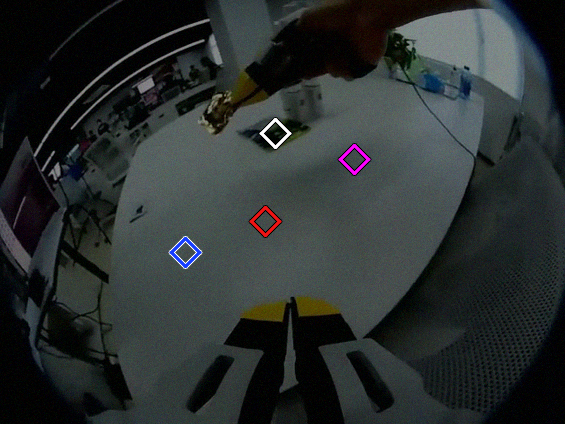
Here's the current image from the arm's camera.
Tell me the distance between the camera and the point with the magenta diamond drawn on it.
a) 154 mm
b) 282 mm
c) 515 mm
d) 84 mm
b) 282 mm
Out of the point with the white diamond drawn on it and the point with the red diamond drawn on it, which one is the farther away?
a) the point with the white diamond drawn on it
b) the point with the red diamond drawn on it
a) the point with the white diamond drawn on it
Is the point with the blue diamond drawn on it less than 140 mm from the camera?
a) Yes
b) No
b) No
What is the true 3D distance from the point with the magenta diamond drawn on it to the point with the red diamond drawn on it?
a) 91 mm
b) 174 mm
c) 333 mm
b) 174 mm
